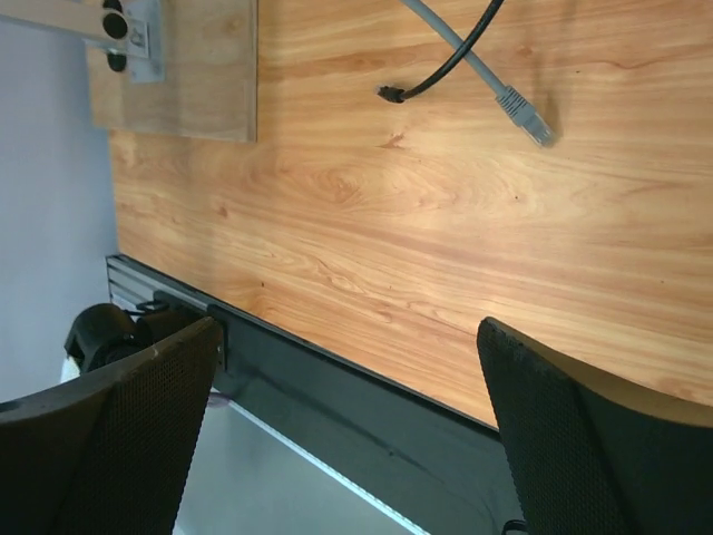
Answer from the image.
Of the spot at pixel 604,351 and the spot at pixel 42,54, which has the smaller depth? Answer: The spot at pixel 604,351
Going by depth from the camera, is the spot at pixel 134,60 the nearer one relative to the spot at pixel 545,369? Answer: No
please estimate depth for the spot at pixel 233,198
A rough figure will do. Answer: 50 centimeters
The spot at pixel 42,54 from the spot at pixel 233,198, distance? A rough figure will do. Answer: 46 centimeters
